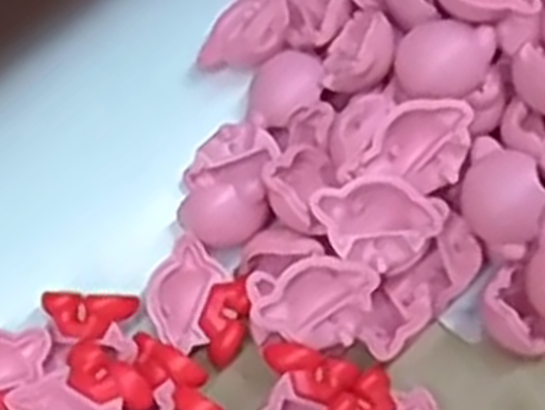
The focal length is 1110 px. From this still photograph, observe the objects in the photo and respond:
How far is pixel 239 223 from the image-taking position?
35.3 centimetres

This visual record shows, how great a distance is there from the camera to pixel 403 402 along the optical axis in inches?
13.58

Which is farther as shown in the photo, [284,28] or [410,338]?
[284,28]

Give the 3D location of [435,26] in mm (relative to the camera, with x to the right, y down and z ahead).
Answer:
(51, -56, 357)

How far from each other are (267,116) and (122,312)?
0.083 m

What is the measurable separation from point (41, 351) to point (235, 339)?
2.41 inches

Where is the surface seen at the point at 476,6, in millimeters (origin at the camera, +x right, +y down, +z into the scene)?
(63, -61, 351)

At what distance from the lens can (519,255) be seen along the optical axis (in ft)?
1.146

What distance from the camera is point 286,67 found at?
0.377 meters

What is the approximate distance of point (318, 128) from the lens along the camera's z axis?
36.8cm

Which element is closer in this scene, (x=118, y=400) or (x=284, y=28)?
(x=118, y=400)

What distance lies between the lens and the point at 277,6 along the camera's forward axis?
1.250ft

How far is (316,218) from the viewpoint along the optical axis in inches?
13.41

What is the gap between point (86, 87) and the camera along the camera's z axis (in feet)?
1.285

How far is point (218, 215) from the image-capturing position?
13.93 inches

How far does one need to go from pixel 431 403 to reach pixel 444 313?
0.033 m

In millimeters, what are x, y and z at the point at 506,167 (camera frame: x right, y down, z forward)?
(72, -11, 349)

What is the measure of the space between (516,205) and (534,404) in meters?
0.063

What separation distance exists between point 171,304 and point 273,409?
0.050m

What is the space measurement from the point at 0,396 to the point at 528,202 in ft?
0.560
